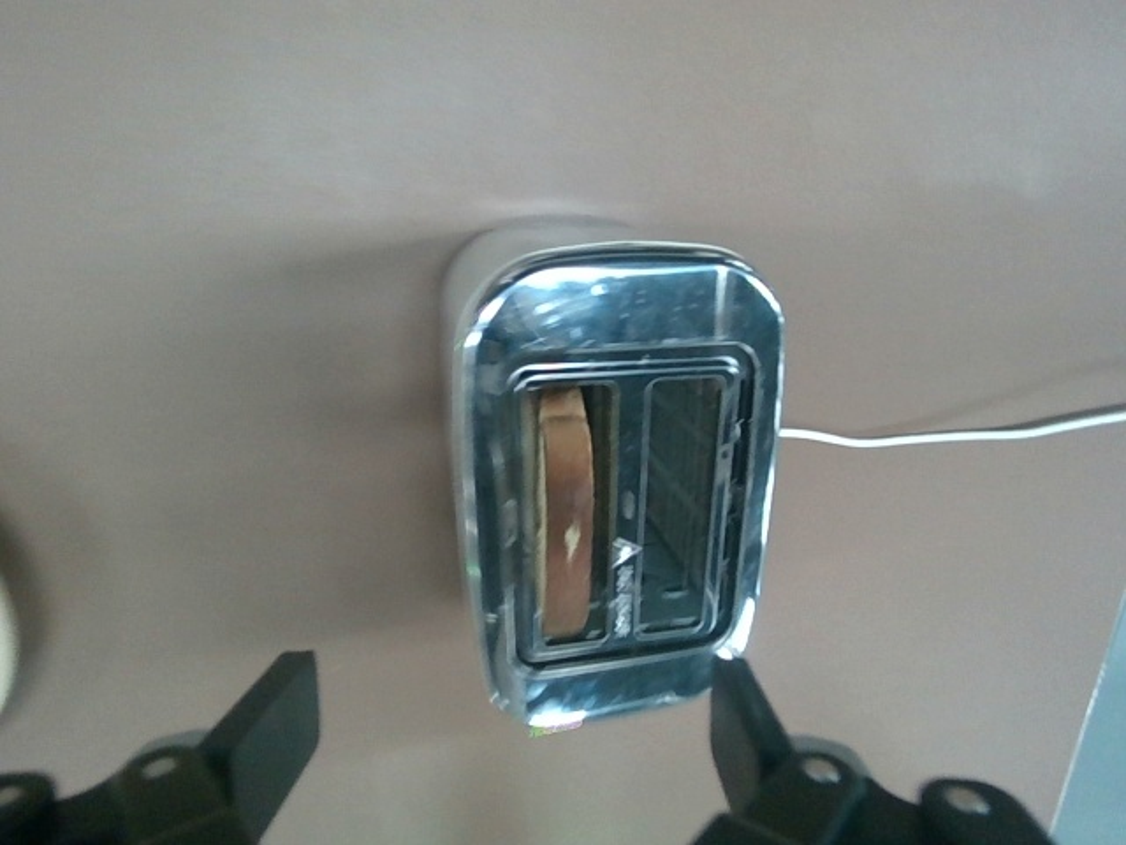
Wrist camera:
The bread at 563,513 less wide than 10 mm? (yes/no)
no
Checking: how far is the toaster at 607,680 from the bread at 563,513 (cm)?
11.2 cm
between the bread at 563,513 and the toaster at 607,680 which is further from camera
the toaster
